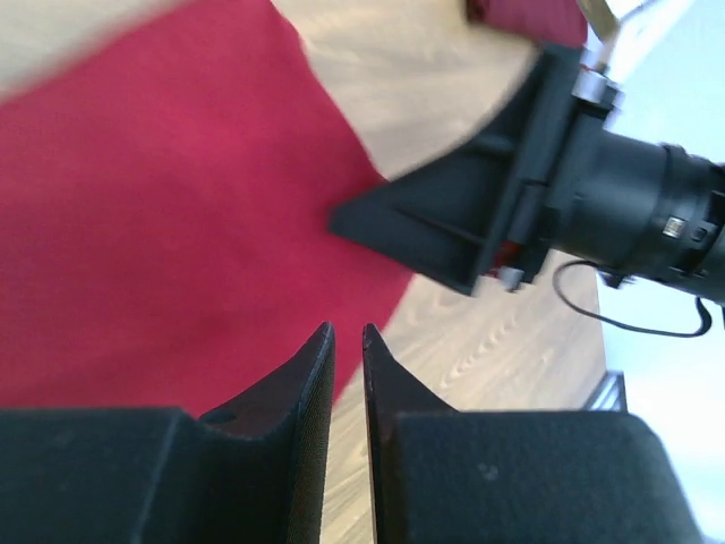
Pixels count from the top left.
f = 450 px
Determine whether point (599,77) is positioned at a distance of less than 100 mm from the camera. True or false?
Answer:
false
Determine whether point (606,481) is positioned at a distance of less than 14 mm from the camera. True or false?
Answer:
false
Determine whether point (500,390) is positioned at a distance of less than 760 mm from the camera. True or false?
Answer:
true
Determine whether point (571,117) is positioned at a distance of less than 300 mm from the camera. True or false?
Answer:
true
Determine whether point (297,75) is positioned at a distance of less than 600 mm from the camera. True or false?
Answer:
true
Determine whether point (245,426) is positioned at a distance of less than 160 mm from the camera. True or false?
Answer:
true
